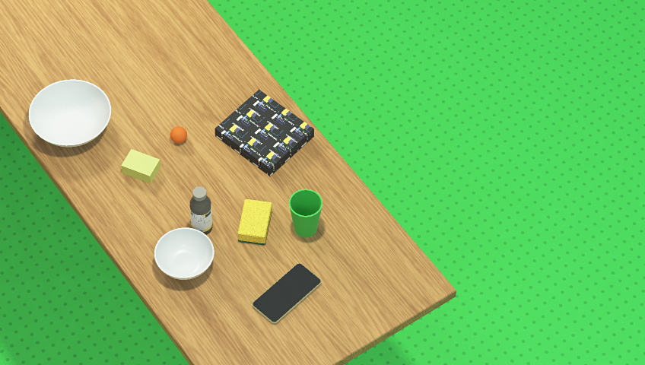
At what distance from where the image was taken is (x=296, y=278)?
14.481ft

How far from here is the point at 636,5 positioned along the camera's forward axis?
5.935 m

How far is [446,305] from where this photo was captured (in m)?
5.336

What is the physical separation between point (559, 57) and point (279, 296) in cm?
174.9

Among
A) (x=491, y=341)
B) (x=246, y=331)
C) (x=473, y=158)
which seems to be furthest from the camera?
(x=473, y=158)

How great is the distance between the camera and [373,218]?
451.6 centimetres

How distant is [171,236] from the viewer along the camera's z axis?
444.5cm

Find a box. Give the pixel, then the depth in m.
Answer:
[264,132], 4.610 m

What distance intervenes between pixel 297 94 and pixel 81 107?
116.9 centimetres

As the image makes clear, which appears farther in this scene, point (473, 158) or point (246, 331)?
point (473, 158)

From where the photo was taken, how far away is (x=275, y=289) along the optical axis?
439.8 centimetres

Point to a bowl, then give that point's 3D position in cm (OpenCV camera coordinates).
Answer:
[184, 253], at (-30.9, 15.9, 445.4)

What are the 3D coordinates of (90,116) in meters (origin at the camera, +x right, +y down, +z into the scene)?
(-0.545, -0.154, 4.667)

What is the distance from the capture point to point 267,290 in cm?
439.5

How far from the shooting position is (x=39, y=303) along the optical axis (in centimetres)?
532.9

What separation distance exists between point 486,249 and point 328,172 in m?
0.978

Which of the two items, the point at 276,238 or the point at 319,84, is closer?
the point at 276,238

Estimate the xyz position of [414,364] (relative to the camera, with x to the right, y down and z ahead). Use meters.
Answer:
(0.241, 0.479, 5.232)

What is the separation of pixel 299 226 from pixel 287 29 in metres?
1.532
